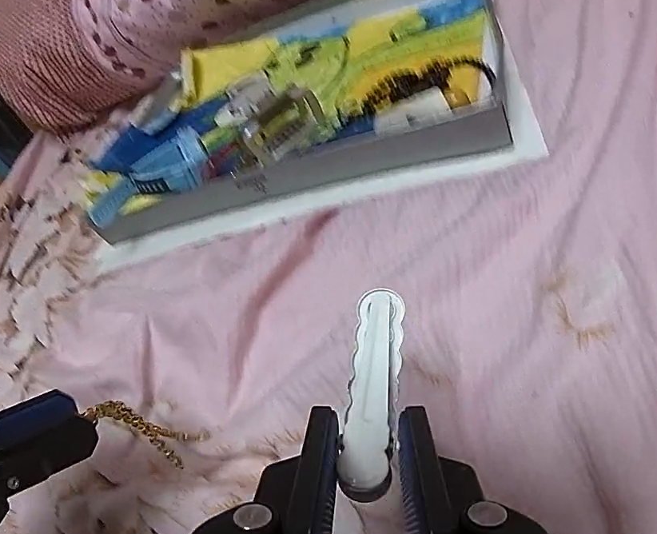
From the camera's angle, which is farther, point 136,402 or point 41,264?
point 41,264

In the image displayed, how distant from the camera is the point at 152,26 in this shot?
49.1cm

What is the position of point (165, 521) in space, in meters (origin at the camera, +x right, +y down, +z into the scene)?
(-0.084, 0.126, 0.213)

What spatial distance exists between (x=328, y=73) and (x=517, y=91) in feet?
0.587

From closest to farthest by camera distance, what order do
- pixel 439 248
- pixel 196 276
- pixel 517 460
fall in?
pixel 517 460 < pixel 439 248 < pixel 196 276

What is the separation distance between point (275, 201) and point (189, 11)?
11.71 inches

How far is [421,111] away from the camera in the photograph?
0.259 m

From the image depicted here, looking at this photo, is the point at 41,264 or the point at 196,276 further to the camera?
the point at 41,264

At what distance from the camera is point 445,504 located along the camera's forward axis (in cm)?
8.0

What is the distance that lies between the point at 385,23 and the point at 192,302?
0.312m

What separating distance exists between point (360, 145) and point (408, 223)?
2.21 inches

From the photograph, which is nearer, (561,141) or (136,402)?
(561,141)

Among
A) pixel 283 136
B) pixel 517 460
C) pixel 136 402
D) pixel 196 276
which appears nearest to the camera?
pixel 517 460

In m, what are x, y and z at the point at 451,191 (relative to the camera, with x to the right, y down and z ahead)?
(0.068, -0.042, 0.265)

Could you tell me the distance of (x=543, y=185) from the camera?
23.5cm

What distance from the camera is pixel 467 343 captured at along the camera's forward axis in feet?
0.667

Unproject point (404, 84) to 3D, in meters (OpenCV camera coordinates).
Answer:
(0.052, -0.130, 0.330)

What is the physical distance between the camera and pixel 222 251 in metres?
0.328

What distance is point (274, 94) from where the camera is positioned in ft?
1.105

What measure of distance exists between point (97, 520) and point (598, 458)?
256 millimetres

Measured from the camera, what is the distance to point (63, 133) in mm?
667

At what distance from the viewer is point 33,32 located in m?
0.531

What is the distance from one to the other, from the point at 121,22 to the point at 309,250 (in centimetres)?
41.6
